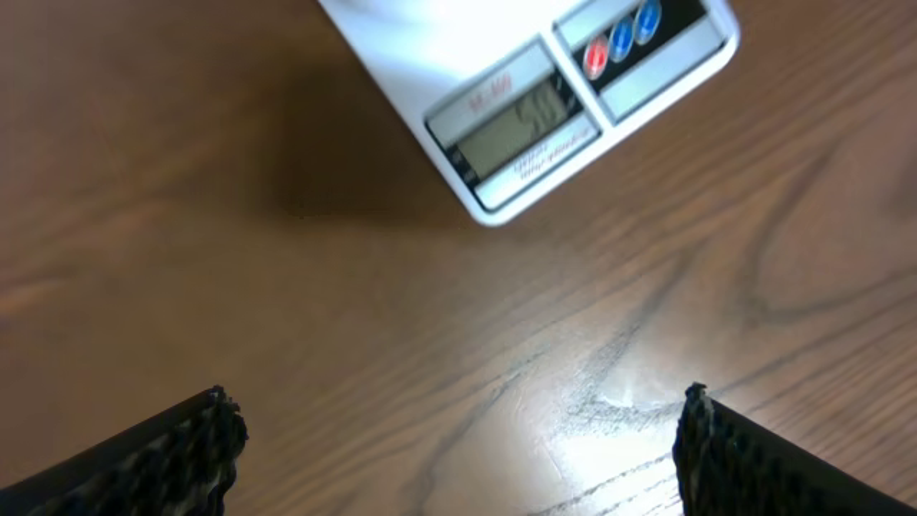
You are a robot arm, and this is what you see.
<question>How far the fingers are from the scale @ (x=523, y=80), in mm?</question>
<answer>171 mm</answer>
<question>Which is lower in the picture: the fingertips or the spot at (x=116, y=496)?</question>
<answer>the spot at (x=116, y=496)</answer>
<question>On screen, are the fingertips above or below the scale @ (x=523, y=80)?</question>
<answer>below</answer>
